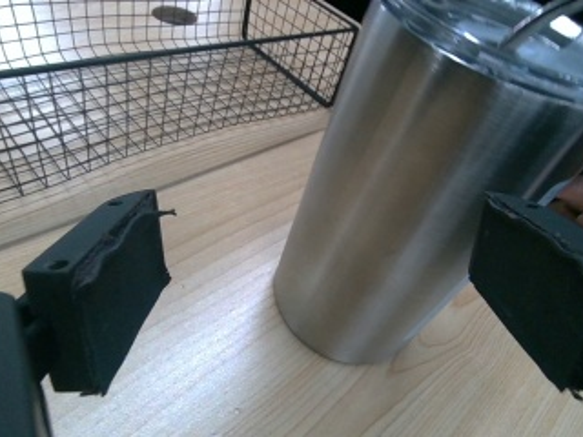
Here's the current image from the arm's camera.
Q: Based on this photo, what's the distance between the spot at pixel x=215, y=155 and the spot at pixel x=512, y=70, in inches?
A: 8.9 inches
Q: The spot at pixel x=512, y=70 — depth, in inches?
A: 3.9 inches
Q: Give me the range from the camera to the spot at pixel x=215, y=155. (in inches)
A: 11.6 inches
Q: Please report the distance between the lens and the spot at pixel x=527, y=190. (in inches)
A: 4.8 inches
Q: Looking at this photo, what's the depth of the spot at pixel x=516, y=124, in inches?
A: 4.1 inches
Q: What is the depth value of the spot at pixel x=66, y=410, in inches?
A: 6.6 inches
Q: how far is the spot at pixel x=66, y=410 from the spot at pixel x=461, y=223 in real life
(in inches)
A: 6.9 inches
